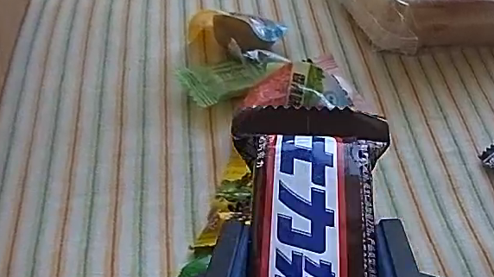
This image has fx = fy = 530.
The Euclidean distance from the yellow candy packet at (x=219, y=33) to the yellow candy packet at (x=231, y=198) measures 8.1cm.
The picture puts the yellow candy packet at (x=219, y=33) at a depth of 22.6cm.
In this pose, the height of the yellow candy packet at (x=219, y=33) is 2.4cm.
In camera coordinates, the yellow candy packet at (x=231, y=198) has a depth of 17.6cm.
